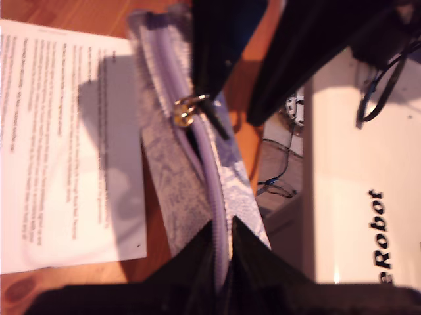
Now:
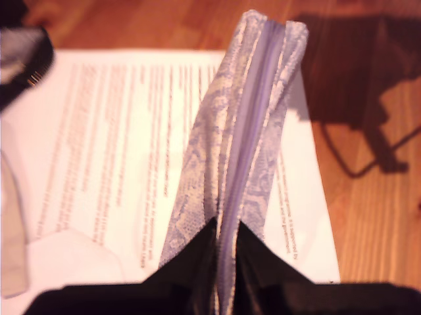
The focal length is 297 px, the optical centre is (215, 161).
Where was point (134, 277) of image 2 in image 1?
out of view
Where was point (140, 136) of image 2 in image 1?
out of view
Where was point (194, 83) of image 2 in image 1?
[17, 56]
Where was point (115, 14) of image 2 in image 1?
out of view
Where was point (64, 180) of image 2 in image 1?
out of view
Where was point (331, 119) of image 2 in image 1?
hidden
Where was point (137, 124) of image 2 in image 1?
out of view
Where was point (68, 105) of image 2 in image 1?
out of view
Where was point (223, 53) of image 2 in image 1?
[56, 31]
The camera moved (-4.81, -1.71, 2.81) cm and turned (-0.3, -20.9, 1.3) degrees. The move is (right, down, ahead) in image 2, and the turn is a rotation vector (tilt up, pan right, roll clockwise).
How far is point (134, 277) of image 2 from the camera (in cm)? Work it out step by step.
Match in image 1: out of view, so can't triangulate
Depth ≈ 19.1 cm
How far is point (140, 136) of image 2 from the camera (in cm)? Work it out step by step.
Match in image 1: out of view, so can't triangulate
Depth ≈ 23.5 cm
